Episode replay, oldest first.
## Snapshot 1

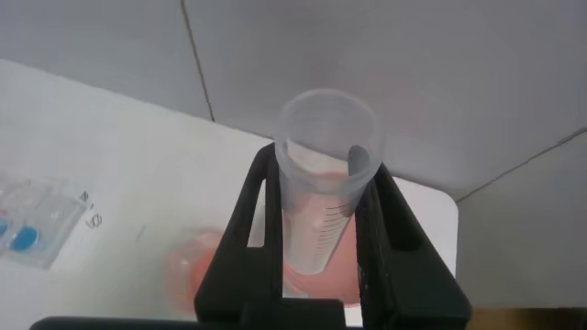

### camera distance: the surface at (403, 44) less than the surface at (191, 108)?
Yes.

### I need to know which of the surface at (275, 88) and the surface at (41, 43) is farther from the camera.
surface at (41, 43)

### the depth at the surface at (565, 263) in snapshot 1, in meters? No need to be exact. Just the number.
0.38

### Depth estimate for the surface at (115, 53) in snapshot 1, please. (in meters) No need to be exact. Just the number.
0.39

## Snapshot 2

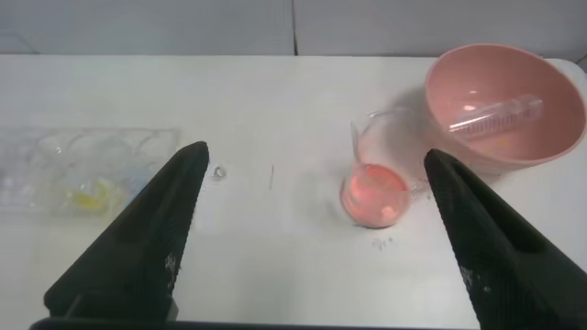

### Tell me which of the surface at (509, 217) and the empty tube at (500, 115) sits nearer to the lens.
surface at (509, 217)

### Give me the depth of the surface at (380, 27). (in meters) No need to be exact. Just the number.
0.38

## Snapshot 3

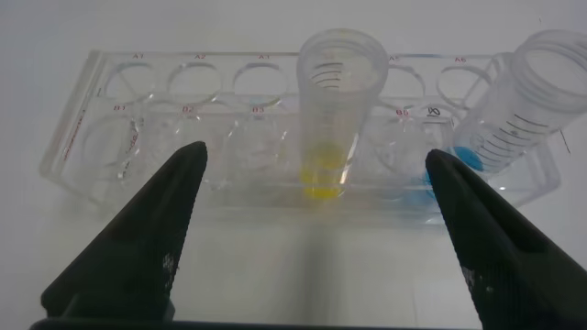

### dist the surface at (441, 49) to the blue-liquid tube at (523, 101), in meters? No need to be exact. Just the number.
0.19

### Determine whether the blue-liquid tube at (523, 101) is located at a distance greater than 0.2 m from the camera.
No.

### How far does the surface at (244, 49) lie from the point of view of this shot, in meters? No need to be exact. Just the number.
0.27

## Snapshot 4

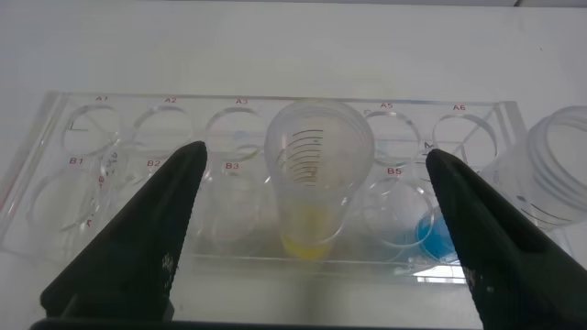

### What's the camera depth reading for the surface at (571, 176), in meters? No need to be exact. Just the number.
0.08

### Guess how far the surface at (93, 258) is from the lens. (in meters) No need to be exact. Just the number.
0.07

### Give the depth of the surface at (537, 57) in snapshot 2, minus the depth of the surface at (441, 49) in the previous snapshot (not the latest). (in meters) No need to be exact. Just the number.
0.05

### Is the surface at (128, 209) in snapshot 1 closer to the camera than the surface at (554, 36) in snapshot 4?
No.

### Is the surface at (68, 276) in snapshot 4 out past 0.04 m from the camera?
Yes.

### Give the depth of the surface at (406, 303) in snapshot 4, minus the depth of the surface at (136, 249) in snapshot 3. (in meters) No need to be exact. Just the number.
0.10

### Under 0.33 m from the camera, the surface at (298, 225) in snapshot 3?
Yes.

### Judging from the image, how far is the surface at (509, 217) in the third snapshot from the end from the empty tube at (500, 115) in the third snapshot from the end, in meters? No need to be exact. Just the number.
0.33

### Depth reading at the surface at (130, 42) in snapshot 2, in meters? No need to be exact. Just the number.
0.43

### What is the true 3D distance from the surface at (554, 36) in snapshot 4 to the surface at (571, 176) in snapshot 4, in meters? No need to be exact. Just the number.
0.28

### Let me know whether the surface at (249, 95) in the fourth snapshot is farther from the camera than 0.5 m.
No.

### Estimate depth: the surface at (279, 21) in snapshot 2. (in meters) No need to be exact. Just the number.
0.38

